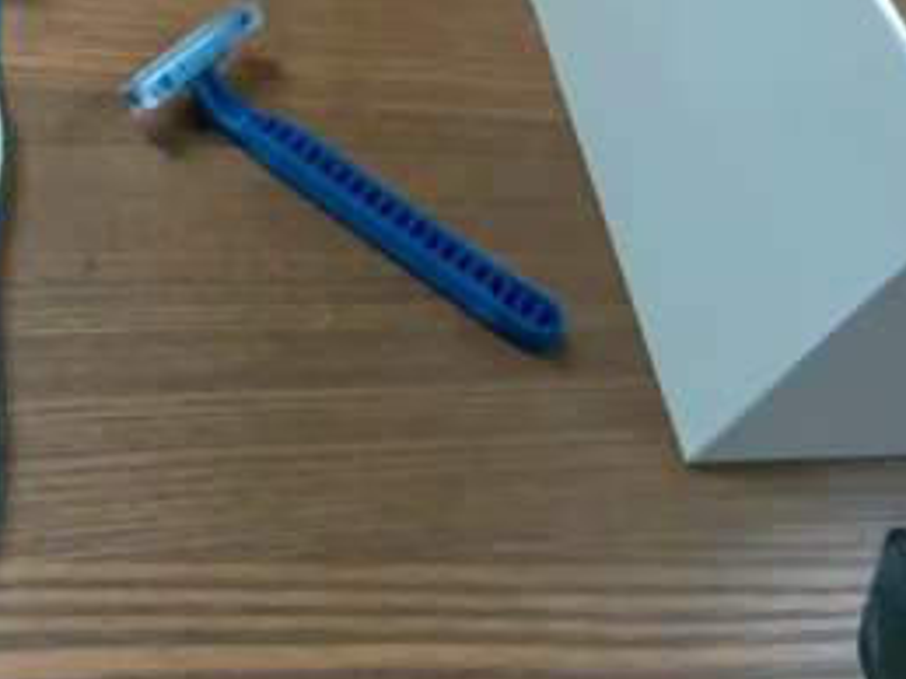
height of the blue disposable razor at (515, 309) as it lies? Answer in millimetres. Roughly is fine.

17 millimetres

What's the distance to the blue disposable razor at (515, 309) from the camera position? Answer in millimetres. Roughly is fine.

256 millimetres

